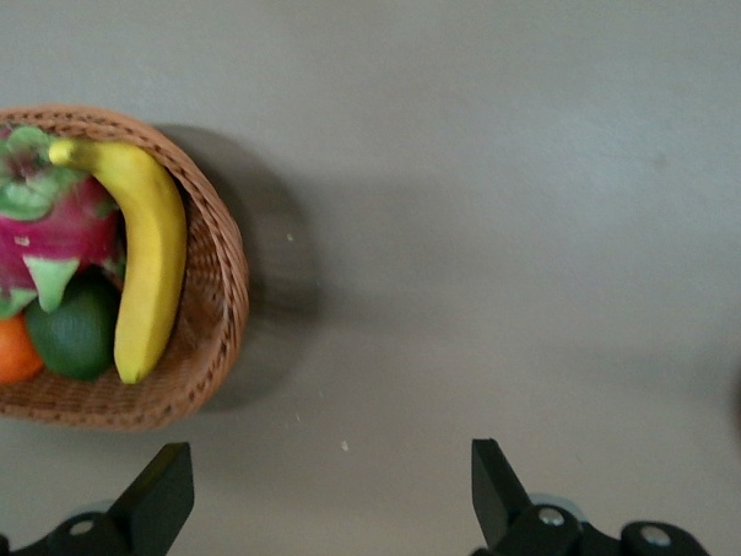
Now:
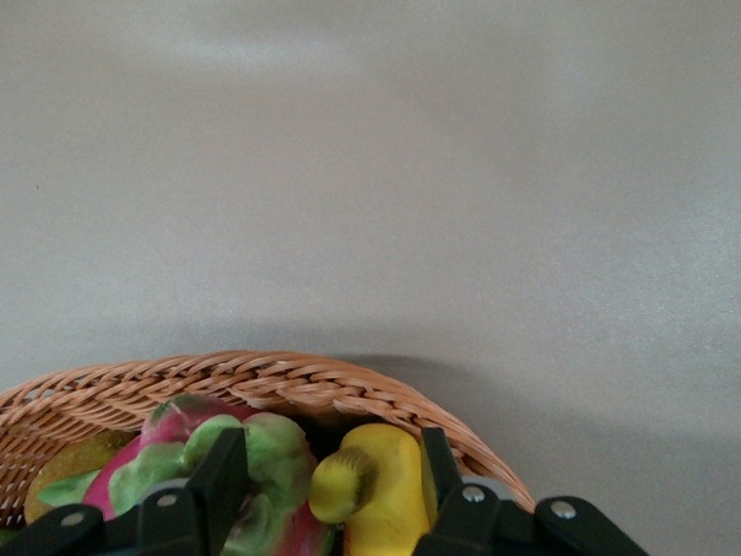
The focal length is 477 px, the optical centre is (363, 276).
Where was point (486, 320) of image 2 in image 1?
[240, 103]
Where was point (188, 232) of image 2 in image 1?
[37, 20]
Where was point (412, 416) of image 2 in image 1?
[157, 147]
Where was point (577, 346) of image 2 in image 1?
[293, 124]
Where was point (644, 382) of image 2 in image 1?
[329, 149]
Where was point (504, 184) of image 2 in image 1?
[257, 3]
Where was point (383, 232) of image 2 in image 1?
[177, 33]
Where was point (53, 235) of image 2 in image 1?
out of view
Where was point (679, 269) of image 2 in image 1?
[357, 75]
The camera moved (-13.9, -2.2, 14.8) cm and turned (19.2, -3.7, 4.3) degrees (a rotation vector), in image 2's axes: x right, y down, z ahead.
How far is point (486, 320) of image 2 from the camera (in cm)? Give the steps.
In image 1: (240, 103)
Lens distortion: small
Without the rotation = (240, 103) rotated by (-19.2, 3.7, -4.3) degrees = (273, 279)
Disparity in x = 273 − 486 = -213 px
Pixels from centre = 273 − 363 = -90 px
Depth = (focal length × move right − pixels from centre × move ahead) / disparity = (477 × (-13.9) − (-90) × 14.8) / (-213) = (-6630.3 − (-1332)) / (-213) = -5298.3 / (-213) = 24.9 cm
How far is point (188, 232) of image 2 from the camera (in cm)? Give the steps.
In image 1: (37, 20)
Lens distortion: small
Without the rotation = (37, 20) rotated by (-19.2, 3.7, -4.3) degrees = (99, 226)
Disparity in x = 99 − 188 = -89 px
Pixels from centre = 99 − 363 = -264 px
Depth = (focal length × move right − pixels from centre × move ahead) / disparity = (477 × (-13.9) − (-264) × 14.8) / (-89) = (-6630.3 − (-3907.2)) / (-89) = -2723.1 / (-89) = 30.6 cm
